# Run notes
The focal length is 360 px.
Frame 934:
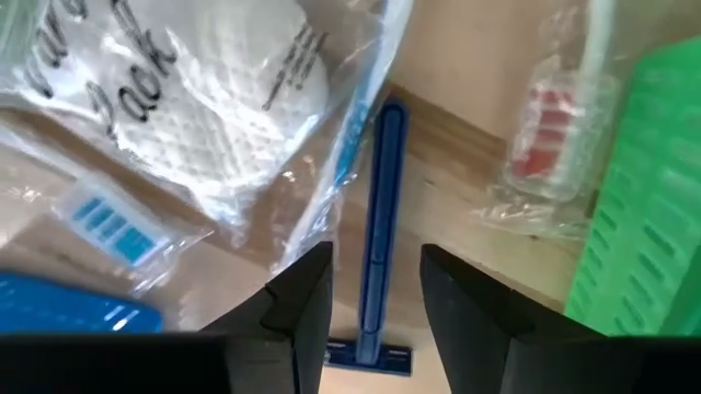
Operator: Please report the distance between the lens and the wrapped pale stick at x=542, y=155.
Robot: Approx. 4.5 inches.
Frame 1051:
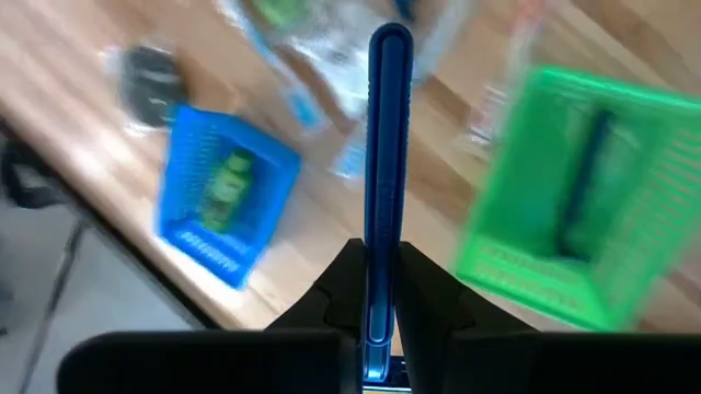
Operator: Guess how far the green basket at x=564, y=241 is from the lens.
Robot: Approx. 10.7 inches.
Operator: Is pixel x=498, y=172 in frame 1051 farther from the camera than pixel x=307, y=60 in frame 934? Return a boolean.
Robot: True
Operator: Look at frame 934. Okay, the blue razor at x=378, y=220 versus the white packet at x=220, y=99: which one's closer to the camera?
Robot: The white packet.
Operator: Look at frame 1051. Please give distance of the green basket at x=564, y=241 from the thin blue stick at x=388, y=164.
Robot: Approx. 9.7 inches.
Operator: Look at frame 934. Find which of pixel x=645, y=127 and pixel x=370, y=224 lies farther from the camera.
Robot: Pixel x=370, y=224.
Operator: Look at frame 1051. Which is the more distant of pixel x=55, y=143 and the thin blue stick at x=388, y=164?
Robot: Pixel x=55, y=143.
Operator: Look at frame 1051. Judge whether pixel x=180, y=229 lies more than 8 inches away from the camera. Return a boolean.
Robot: True
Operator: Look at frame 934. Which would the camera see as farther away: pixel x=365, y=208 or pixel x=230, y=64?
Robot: Pixel x=365, y=208.
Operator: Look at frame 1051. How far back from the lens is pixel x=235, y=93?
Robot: Approx. 13.5 inches.
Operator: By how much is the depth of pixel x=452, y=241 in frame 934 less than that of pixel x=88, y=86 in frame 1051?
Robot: 11.2 inches.
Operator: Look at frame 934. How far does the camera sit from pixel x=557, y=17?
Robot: Approx. 4.0 inches.
